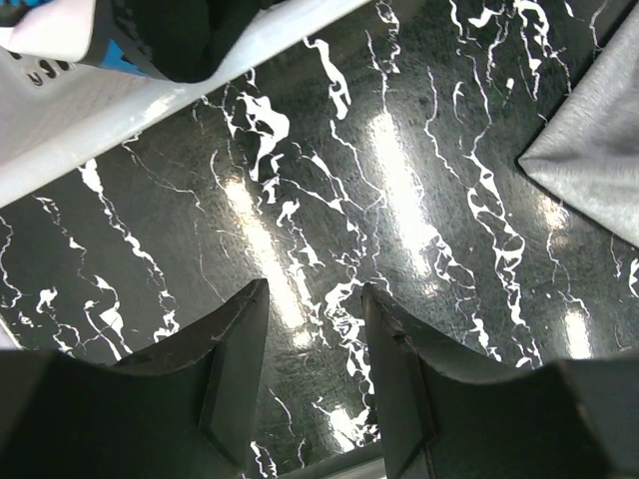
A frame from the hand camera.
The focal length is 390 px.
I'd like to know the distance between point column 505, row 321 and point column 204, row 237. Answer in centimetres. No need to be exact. Close to 26 centimetres.
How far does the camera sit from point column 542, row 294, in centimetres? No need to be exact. Approximately 33 centimetres.
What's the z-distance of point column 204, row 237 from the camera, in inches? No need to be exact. Its depth is about 11 inches.
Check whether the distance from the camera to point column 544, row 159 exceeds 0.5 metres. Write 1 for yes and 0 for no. 0
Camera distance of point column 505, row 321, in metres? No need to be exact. Roughly 0.33 metres from the viewpoint.
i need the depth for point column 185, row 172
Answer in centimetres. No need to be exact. That's 27 centimetres.
